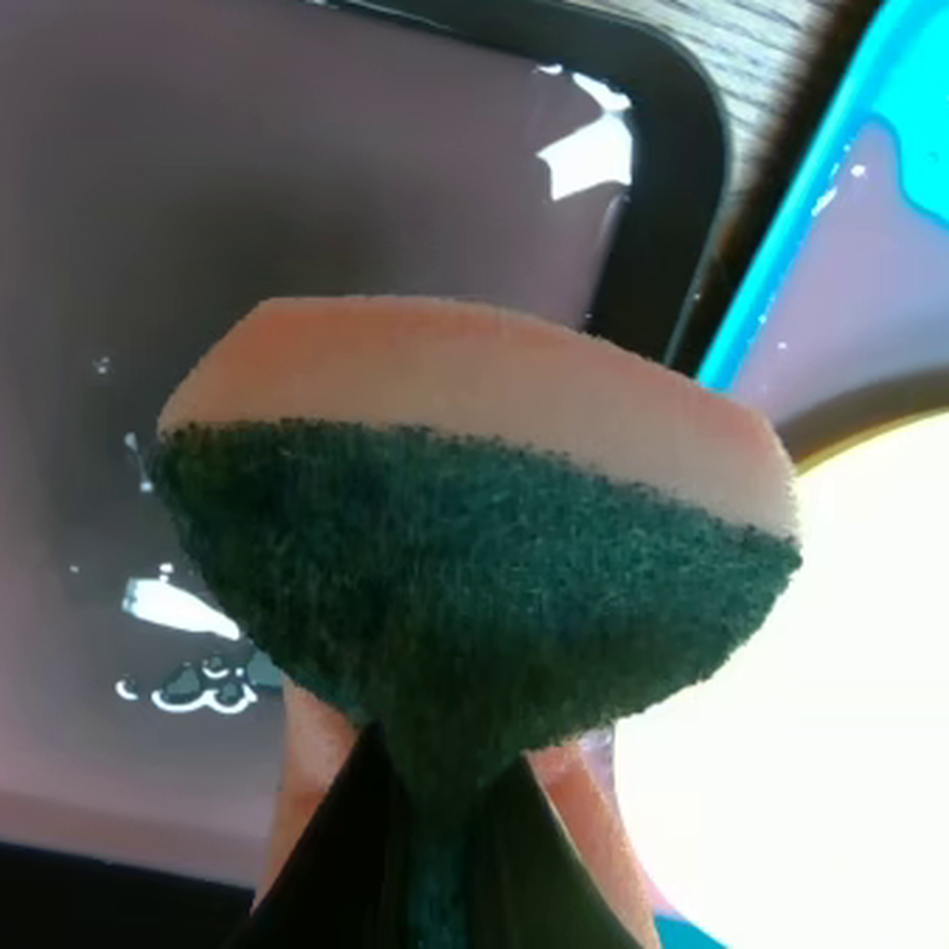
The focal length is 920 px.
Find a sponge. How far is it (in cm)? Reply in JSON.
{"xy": [481, 509], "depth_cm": 7.1}
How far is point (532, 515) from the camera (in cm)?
7.1
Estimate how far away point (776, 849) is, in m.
0.272
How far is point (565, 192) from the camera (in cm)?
20.4
